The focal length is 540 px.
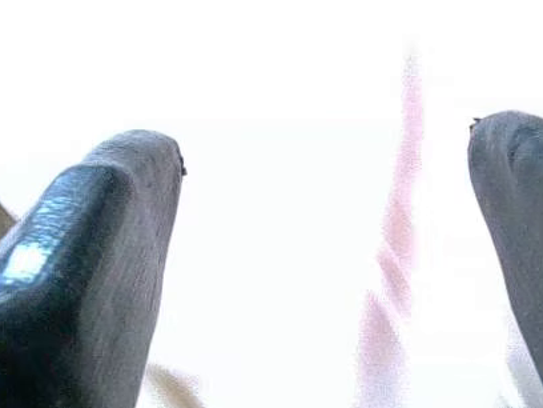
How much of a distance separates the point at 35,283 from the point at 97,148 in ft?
0.10

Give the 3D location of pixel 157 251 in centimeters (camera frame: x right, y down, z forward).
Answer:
(-1.8, 0.7, 8.5)

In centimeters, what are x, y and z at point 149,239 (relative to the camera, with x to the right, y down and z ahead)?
(-1.8, 0.5, 7.9)

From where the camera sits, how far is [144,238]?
7.7cm

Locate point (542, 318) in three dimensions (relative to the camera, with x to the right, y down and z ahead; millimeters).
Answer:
(38, 16, 73)

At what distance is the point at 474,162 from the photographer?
0.10 meters

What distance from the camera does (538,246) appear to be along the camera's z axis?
0.237 feet

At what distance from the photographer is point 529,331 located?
0.255ft

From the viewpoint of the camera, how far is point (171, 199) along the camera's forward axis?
0.10m

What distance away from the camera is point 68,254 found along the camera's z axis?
6.0cm

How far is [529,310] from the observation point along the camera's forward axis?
0.253 ft

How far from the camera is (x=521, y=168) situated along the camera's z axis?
76mm

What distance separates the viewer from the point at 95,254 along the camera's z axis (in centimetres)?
6.2
